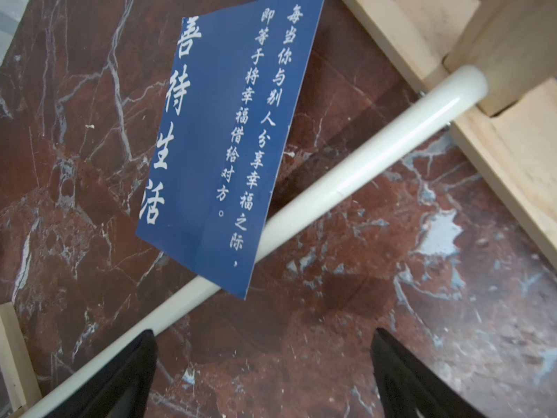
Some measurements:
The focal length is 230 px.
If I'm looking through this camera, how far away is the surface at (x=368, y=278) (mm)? The surface at (x=368, y=278) sits about 120 mm away.
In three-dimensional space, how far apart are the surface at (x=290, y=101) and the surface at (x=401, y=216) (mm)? Approximately 74 mm.
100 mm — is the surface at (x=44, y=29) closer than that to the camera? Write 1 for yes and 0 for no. 0
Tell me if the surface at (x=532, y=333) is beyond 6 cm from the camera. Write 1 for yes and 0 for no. 1
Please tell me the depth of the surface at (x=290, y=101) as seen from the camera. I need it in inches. Close to 4 in.
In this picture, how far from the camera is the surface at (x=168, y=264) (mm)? Approximately 164 mm.
